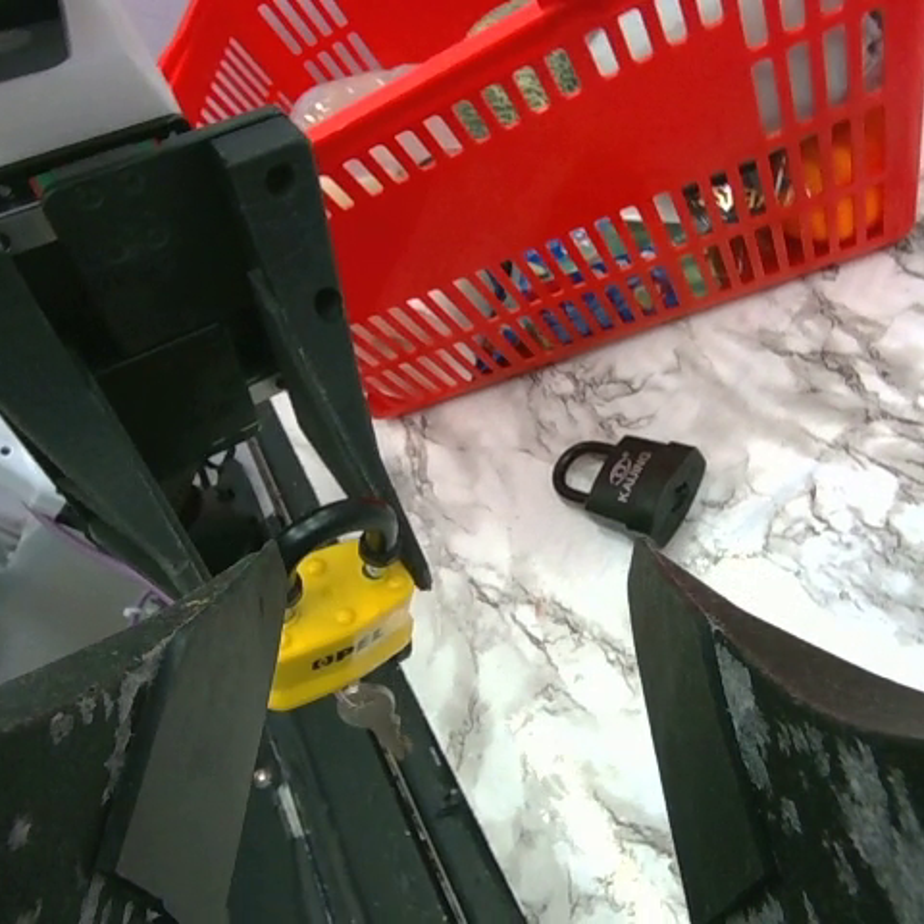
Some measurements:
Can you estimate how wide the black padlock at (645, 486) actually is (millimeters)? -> About 52 mm, judging by the image.
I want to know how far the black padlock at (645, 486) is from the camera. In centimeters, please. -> About 40.7 cm from the camera.
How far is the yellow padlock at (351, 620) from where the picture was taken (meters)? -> I'd estimate 0.194 m.
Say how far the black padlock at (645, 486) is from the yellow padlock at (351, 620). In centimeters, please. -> They're about 24.6 cm apart.
